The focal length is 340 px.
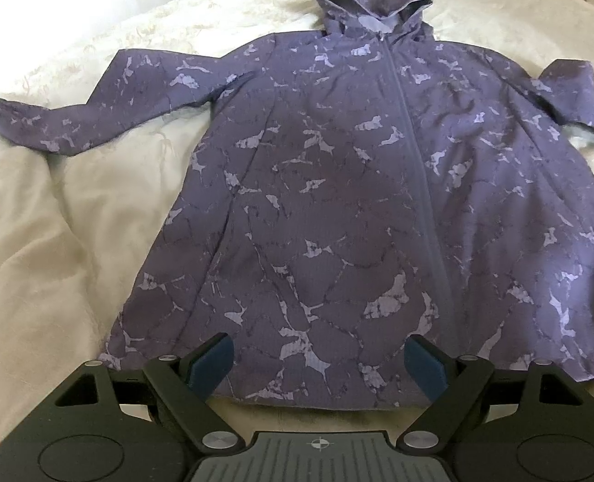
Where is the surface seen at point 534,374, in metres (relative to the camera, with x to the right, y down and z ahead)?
(0.065, 0.036, 0.073)

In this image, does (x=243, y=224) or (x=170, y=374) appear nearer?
(x=170, y=374)

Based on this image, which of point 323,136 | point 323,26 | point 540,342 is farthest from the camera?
point 323,26

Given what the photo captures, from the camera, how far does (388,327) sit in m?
0.20

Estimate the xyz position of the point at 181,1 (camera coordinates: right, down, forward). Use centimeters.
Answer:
(-26.7, -54.6, 60.5)

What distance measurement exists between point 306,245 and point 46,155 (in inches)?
13.59

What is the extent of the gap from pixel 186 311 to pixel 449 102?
32.8 cm

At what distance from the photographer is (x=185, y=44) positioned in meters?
0.45

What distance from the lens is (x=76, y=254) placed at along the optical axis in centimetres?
24.6

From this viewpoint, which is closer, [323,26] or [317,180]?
[317,180]

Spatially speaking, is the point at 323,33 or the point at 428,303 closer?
the point at 428,303

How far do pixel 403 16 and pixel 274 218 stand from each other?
1.494ft

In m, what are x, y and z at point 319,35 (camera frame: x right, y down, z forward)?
(0.028, -0.299, 0.434)

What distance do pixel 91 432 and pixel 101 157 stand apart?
332 millimetres

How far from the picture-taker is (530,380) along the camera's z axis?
0.230ft

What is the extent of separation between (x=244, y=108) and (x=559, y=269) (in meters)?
0.31

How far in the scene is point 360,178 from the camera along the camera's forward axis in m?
0.27

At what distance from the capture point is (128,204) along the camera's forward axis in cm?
27.3

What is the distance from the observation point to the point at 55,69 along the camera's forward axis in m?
0.46

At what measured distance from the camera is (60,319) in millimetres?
199

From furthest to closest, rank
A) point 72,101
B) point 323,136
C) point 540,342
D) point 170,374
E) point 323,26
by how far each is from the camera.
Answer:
point 323,26
point 72,101
point 323,136
point 540,342
point 170,374

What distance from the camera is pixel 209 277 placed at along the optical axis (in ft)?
0.74

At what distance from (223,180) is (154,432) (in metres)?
0.23
